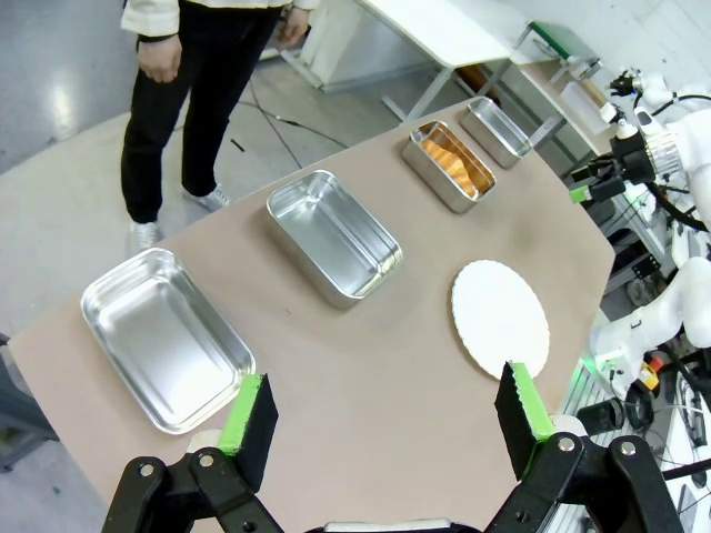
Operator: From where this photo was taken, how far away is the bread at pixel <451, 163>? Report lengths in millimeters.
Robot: 757
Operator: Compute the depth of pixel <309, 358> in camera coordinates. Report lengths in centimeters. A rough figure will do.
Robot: 50
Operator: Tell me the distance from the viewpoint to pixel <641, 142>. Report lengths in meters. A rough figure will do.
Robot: 0.52
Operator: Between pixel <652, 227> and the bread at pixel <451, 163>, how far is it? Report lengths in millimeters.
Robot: 1416
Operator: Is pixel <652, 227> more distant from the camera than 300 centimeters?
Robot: No.
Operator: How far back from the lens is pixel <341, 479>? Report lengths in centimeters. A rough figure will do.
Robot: 44
